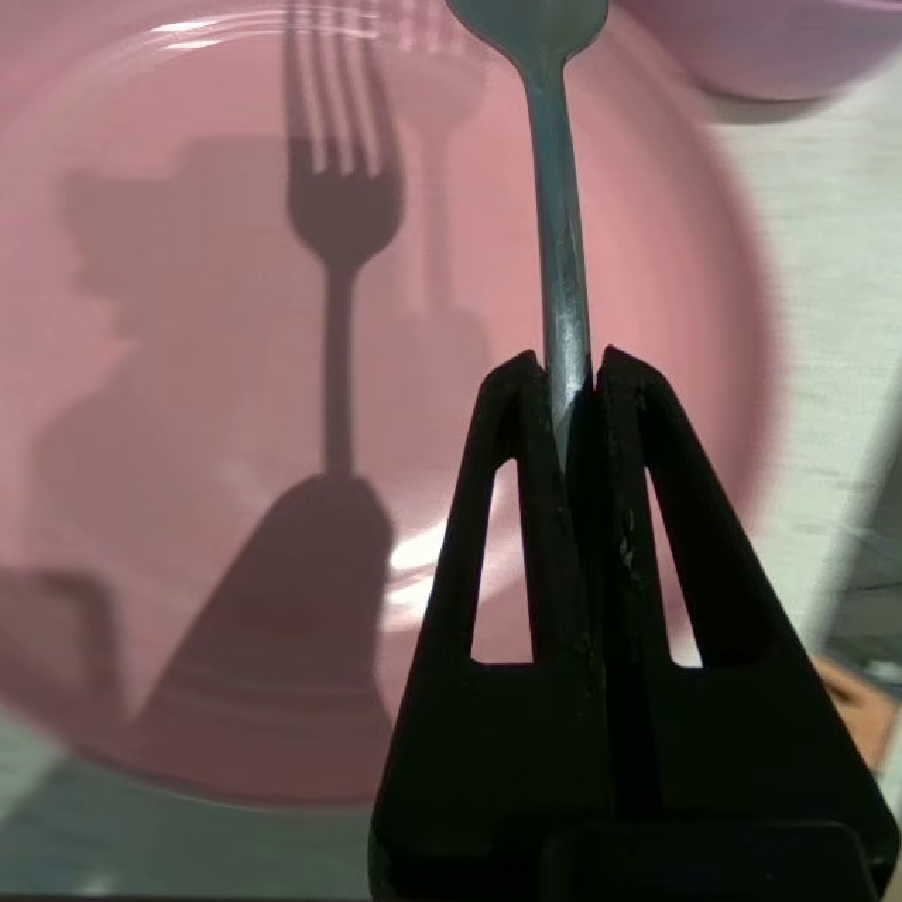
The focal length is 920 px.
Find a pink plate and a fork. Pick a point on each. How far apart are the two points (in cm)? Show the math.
Pink plate: at (78, 250), depth ≈ 20.0 cm
Fork: at (342, 158), depth ≈ 21.9 cm
Offset in the image plane ≈ 6.0 cm
Depth offset = 21.9 - 20.0 = 1.9 cm
Distance = √(offset in the image plane² + depth offset²) = √(6.0² + 1.9²) = 6.3 cm
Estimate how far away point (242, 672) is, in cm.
18.1
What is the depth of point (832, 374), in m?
0.244
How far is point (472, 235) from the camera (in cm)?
22.2
